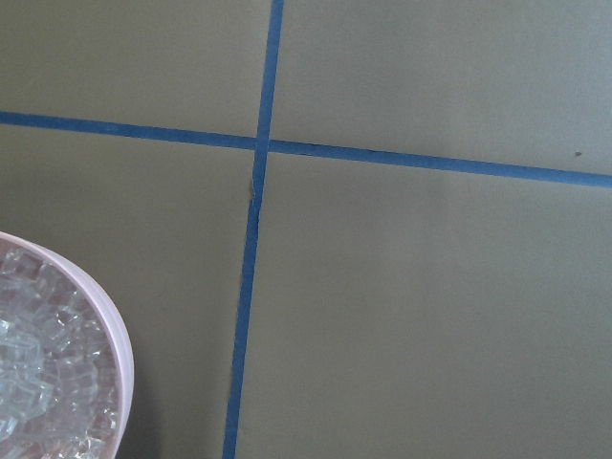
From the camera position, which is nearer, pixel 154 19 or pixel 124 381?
pixel 124 381

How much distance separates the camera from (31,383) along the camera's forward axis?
0.291m

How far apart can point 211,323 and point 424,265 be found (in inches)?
6.97

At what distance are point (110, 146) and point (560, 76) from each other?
373mm

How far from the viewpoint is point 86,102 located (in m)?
0.354

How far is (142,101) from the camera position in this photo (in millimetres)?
355

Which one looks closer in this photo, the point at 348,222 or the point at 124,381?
the point at 124,381

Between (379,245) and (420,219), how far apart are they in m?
0.040

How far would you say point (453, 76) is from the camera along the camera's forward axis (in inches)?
14.32

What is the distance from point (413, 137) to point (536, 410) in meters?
0.244

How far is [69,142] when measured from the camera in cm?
35.3

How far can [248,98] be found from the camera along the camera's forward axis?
0.358 meters

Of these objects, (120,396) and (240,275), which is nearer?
(120,396)

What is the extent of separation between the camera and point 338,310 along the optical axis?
0.356 m

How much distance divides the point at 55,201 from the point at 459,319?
33.7 cm

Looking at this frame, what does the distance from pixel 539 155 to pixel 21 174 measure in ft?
1.376

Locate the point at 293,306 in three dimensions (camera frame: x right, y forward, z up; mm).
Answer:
(-11, 355, -63)

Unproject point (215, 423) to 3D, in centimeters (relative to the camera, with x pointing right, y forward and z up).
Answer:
(-7.2, 35.0, -15.4)

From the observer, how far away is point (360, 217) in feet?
1.176

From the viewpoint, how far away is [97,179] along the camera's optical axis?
35.2 cm

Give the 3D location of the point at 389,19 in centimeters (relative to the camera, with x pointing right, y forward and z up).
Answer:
(6.8, 36.3, 17.2)
